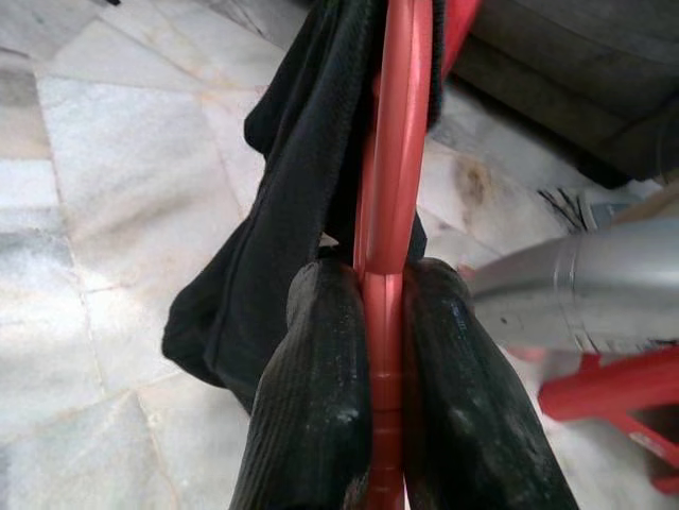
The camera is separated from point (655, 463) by 90 cm.
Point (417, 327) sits 7 cm from the camera.
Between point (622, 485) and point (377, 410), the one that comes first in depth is point (377, 410).
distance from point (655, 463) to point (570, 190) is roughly 68 cm
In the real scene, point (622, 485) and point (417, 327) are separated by 106 cm, point to point.
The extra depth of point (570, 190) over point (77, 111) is 29 cm.
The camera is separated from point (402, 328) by 8 cm.
